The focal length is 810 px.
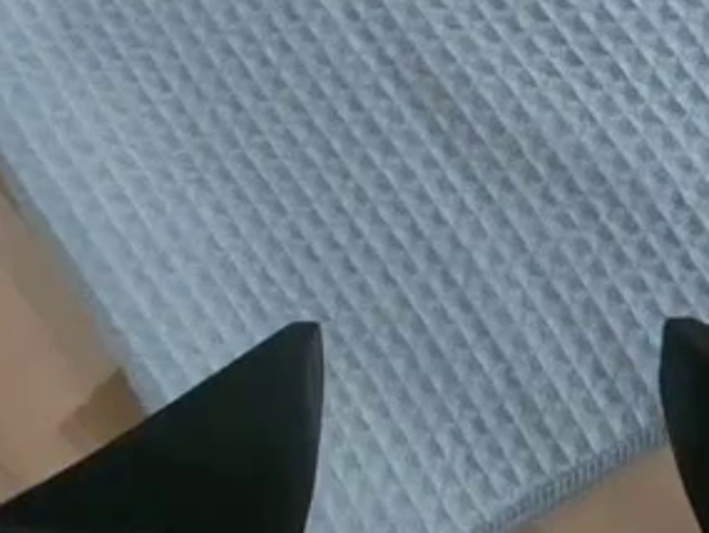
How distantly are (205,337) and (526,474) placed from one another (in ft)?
0.313

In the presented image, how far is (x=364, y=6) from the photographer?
222 millimetres

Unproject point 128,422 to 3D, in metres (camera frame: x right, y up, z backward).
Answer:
(-0.063, -0.043, -0.236)

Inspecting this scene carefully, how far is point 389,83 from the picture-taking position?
0.220 meters

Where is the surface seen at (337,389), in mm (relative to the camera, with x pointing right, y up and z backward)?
(-4, -33, -225)

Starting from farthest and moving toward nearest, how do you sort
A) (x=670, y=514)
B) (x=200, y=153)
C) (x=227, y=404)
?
1. (x=200, y=153)
2. (x=670, y=514)
3. (x=227, y=404)

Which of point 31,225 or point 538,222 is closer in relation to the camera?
point 538,222

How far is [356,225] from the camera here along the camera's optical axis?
0.729 feet

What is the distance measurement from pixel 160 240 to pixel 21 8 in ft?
0.264

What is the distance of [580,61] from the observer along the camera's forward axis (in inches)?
8.29

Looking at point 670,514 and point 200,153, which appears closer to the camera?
point 670,514

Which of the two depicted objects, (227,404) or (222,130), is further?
(222,130)

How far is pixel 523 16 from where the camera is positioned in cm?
21.4

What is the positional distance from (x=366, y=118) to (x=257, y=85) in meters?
0.032

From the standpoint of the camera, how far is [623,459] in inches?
8.32

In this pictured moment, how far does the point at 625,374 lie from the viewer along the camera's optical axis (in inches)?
8.28

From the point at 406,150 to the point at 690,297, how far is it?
85 millimetres

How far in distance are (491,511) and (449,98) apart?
0.112m

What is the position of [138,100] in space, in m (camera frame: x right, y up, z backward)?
(-0.061, 0.047, -0.234)

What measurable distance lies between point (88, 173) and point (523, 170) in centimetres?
12.3

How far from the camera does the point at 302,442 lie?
9.6cm

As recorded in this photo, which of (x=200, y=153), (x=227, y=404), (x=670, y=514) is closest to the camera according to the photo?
(x=227, y=404)

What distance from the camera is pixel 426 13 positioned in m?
0.217
